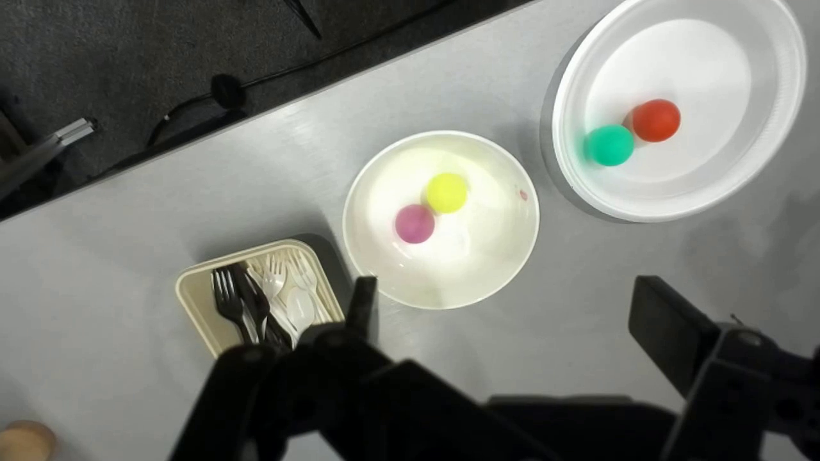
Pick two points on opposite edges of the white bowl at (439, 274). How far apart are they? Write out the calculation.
Real size ≈ 17.7 cm
Edge pixels: (343, 220), (539, 220)
Size in the image = 539 − 343 = 196 px
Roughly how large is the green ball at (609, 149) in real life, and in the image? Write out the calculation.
Real size ≈ 3.7 cm
Edge pixels: (609, 125), (609, 166)
Size in the image = 166 − 125 = 41 px
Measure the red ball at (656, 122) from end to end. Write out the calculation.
Real size ≈ 3.8 cm
Edge pixels: (656, 99), (656, 141)
Size in the image = 141 − 99 = 42 px
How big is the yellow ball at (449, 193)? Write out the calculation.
Real size ≈ 3.8 cm
Edge pixels: (426, 193), (466, 193)
Size in the image = 466 − 426 = 40 px
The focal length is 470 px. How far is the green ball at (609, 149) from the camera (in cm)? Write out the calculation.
Depth = focal length × real size / size in the image = 470 × 3.7 / 41 = 42.4 cm
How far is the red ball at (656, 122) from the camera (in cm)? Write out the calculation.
Depth = focal length × real size / size in the image = 470 × 3.8 / 42 = 42.5 cm
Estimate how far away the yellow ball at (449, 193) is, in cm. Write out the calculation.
Depth = focal length × real size / size in the image = 470 × 3.8 / 40 = 44.6 cm
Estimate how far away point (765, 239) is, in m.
0.513
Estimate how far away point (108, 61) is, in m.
1.178
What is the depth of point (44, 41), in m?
1.150
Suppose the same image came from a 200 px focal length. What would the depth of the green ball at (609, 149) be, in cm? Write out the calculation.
Depth = focal length × real size / size in the image = 200 × 3.7 / 41 = 18.0 cm
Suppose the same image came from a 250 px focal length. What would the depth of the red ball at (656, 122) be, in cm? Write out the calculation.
Depth = focal length × real size / size in the image = 250 × 3.8 / 42 = 22.6 cm
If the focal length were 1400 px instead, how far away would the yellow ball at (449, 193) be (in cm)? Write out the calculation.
Depth = focal length × real size / size in the image = 1400 × 3.8 / 40 = 133.0 cm
